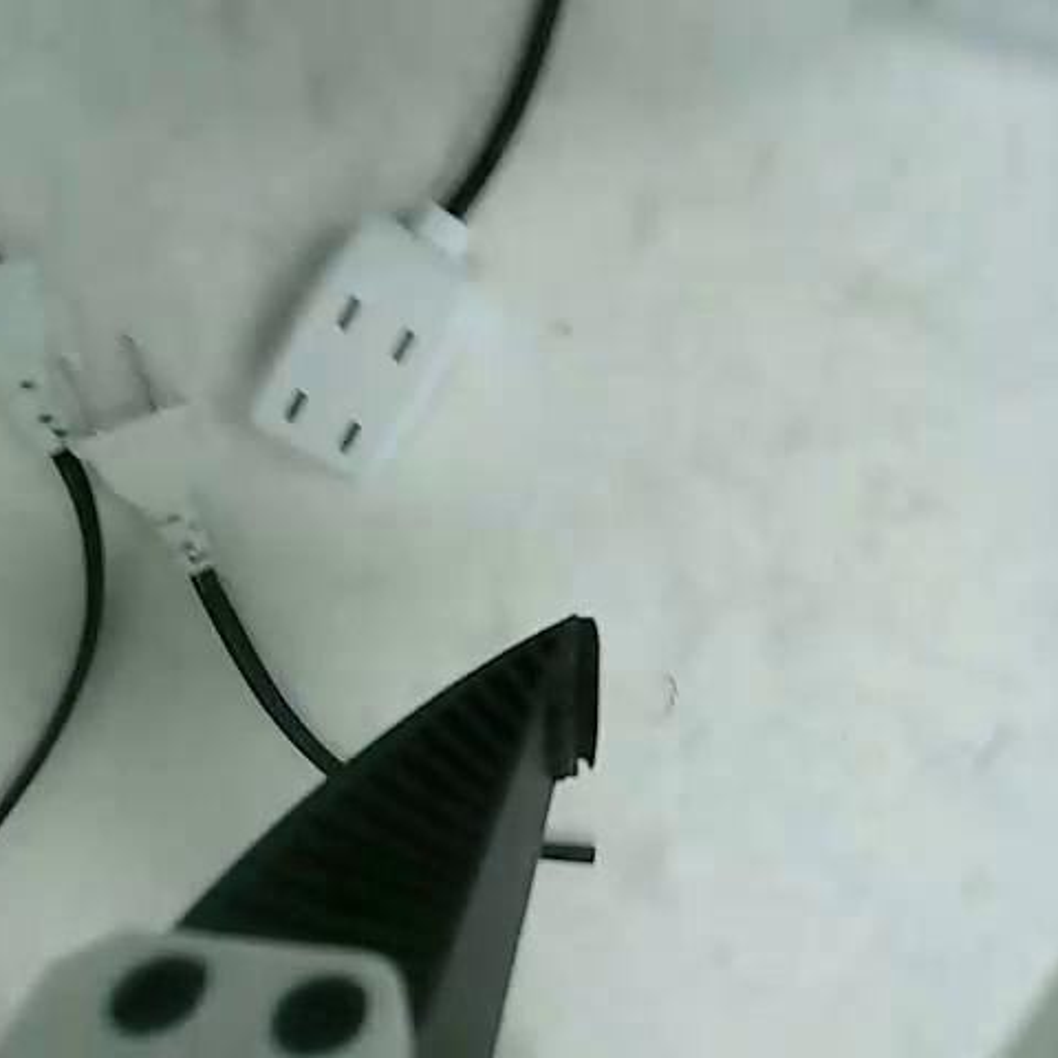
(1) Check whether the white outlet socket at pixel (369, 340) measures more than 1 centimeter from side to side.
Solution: yes
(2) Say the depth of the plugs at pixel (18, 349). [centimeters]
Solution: 22.3 centimeters
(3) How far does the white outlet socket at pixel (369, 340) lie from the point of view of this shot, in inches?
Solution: 8.6 inches
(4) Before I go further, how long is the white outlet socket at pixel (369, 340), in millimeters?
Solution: 62 millimeters
